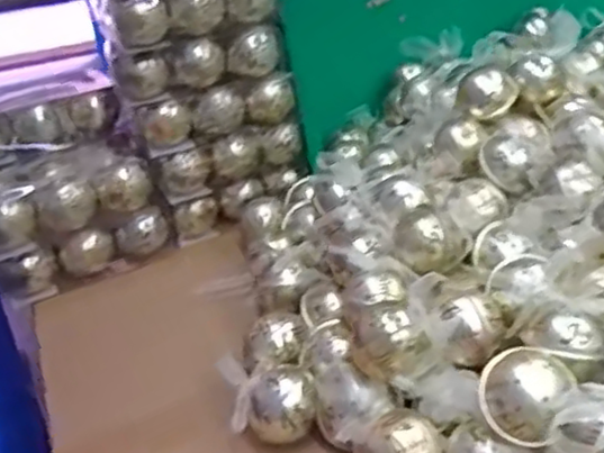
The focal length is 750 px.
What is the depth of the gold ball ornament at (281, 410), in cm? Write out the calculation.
Endpoints: (282, 365), (281, 445)
Actual size ≈ 5.9 cm
Apparent size = sqrt((282 - 281)^2 + (445 - 365)^2) = 80 px
Depth = focal length * actual size / apparent size = 750 * 5.9 / 80 = 55.3 cm
